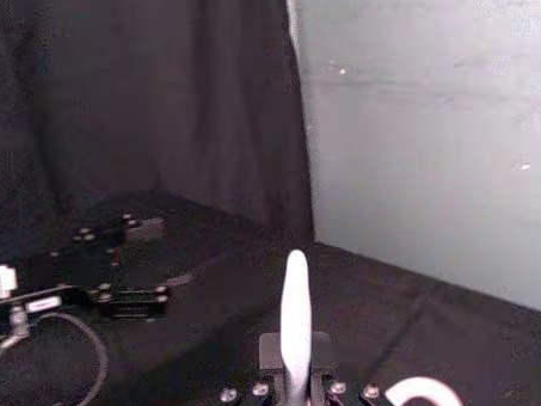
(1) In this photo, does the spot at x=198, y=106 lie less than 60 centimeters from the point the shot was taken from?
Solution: no
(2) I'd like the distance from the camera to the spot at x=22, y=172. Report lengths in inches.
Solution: 29
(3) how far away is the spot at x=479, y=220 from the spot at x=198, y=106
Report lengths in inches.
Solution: 21
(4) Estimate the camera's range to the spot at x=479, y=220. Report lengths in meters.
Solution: 0.79
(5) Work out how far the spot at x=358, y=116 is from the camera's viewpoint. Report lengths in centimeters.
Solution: 87
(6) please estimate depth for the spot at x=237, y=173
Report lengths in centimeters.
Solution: 96
